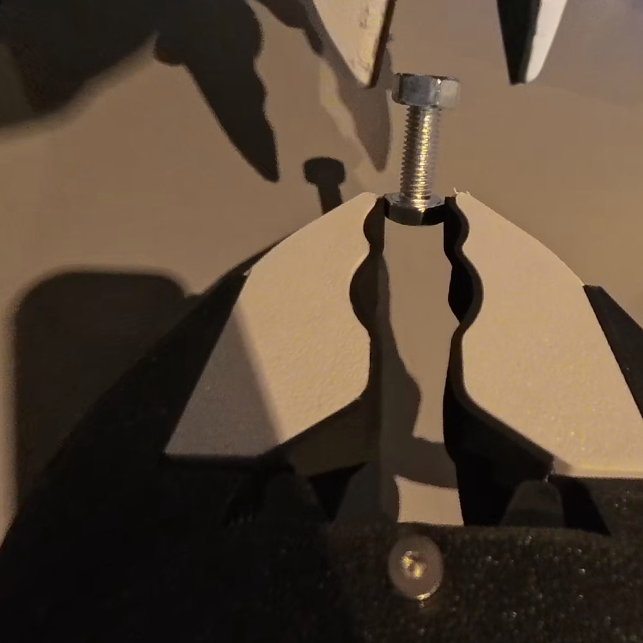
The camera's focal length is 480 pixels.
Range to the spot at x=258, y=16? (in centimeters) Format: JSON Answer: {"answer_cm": 21.3}
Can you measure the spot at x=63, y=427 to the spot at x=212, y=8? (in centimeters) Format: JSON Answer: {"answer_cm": 17.8}
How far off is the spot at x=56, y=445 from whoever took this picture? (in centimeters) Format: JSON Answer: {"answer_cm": 16.2}
